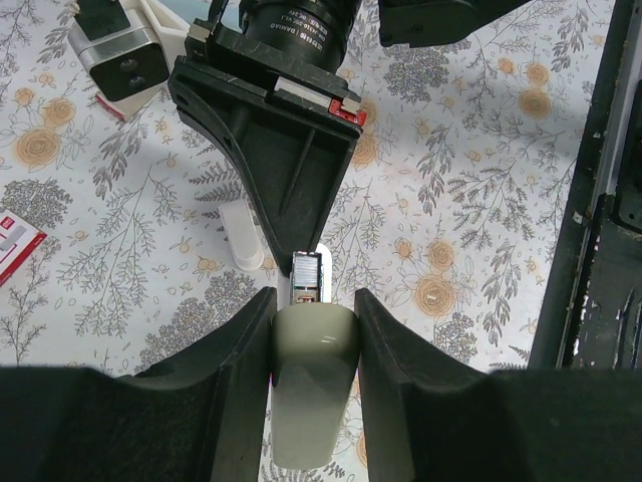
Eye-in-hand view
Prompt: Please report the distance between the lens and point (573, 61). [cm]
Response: 47 centimeters

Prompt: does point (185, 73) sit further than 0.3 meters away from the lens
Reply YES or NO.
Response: NO

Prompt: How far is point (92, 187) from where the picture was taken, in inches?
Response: 15 inches

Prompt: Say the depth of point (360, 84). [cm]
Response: 43 centimeters

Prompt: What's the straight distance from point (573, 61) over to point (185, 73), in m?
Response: 0.48 meters

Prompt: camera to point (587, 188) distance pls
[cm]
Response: 43 centimeters

